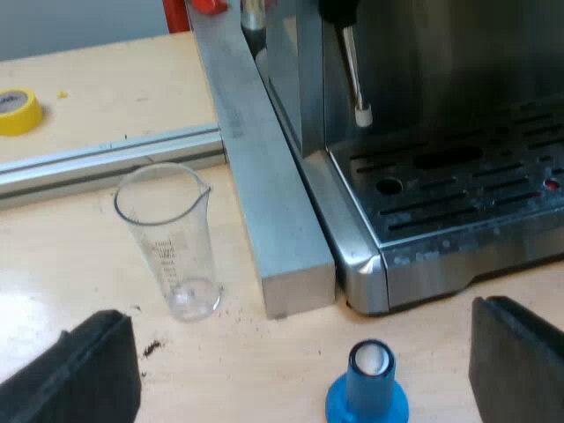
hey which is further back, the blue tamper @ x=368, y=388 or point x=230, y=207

point x=230, y=207

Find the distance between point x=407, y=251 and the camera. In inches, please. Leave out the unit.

14

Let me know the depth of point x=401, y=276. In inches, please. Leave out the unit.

14

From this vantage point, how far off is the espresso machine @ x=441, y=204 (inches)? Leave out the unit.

15

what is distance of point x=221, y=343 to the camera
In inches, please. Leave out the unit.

15

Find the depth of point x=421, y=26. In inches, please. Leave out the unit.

15

